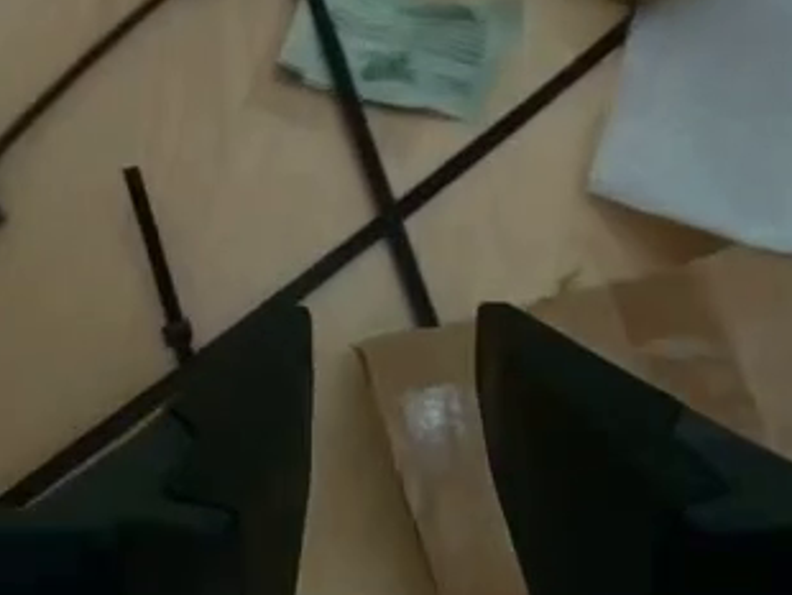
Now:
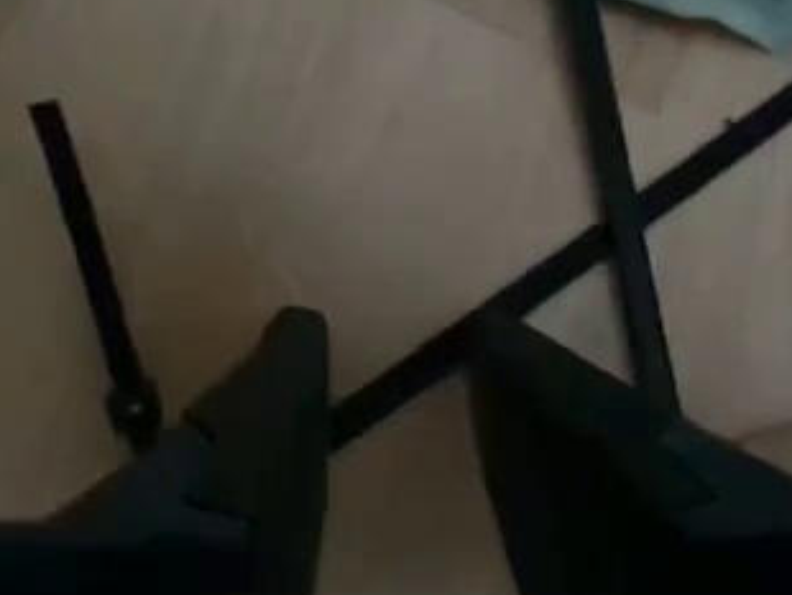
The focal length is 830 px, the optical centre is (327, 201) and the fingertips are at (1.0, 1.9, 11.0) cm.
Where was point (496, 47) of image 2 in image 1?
[307, 135]
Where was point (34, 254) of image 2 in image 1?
[64, 276]
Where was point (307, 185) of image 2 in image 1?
[211, 220]
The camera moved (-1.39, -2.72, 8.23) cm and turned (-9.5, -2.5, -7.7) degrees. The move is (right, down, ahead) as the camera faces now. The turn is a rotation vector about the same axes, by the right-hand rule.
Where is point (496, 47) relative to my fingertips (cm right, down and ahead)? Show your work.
Match in image 1: (307, 135)
Lens distortion: small
Without the rotation = (307, 135) rotated by (9.5, 2.5, 7.7) degrees = (362, -6)
Parallax in x = 362 - 496 = -134 px
Pixels from centre = 362 - 327 = 35 px
Depth = (focal length · move right - pixels from centre · move ahead) / parallax = (830 · (-1.39) - 35 · 8.23) / (-134) = (-1153.7 - 288.05) / (-134) = -1441.75 / (-134) = 10.8 cm
Right of the camera = (x - centre x) · depth / focal length = (496 - 327) · 10.8 / 830 = 2.2 cm
Down from the camera = (y - centre y) · depth / focal length = (47 - 201) · 10.8 / 830 = -2.0 cm
From the fingertips = (right, down, depth) - fingertips = (2.2, -2.0, 10.8) - (1.0, 1.9, 11.0) = (1.2, -3.9, -0.2) cm
Would closing now pinch that exact spot? no
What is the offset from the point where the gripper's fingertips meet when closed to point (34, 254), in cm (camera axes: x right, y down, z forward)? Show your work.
Match in image 1: (64, 276)
Lens distortion: small
Without the rotation = (64, 276) rotated by (9.5, 2.5, 7.7) degrees = (104, 105)
Parallax in y = 105 - 254 = -149 px
Pixels from centre = 105 - 201 = -96 px
Depth = (focal length · move down - pixels from centre · move ahead) / parallax = (830 · (-2.72) - (-96) · 8.23) / (-149) = (-2257.6 - (-790.08)) / (-149) = -1467.52 / (-149) = 9.8 cm
Right of the camera = (x - centre x) · depth / focal length = (34 - 327) · 9.8 / 830 = -3.5 cm
Down from the camera = (y - centre y) · depth / focal length = (254 - 201) · 9.8 / 830 = 0.6 cm
From the fingertips = (right, down, depth) - fingertips = (-3.5, 0.6, 9.8) - (1.0, 1.9, 11.0) = (-4.5, -1.3, -1.2) cm
Would closing now pinch that exact spot? maybe
